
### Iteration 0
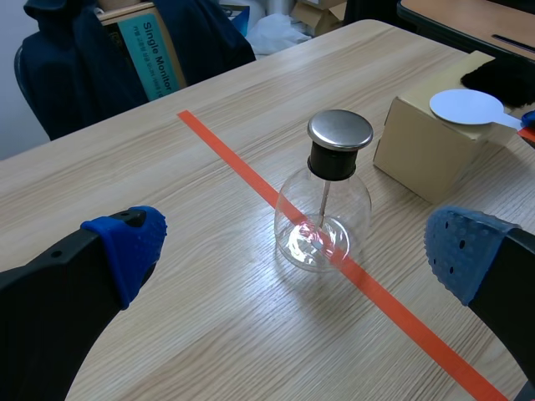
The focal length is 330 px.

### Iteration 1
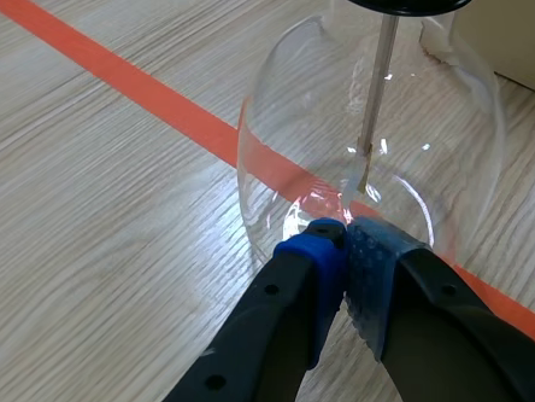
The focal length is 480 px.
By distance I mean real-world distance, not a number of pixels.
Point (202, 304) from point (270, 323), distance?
11.7 cm.
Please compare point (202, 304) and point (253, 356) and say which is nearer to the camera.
Point (253, 356).
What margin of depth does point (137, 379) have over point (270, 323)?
9.6 cm.
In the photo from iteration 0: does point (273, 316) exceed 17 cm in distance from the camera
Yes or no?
Yes.
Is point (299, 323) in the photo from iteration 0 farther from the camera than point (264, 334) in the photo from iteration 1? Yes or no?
Yes.
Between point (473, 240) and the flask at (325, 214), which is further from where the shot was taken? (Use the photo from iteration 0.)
The flask at (325, 214).
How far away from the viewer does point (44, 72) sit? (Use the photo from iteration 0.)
52.3 cm.
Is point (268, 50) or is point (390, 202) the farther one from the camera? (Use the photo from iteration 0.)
Point (268, 50).
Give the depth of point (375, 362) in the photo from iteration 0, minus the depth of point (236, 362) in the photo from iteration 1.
21.4 cm.
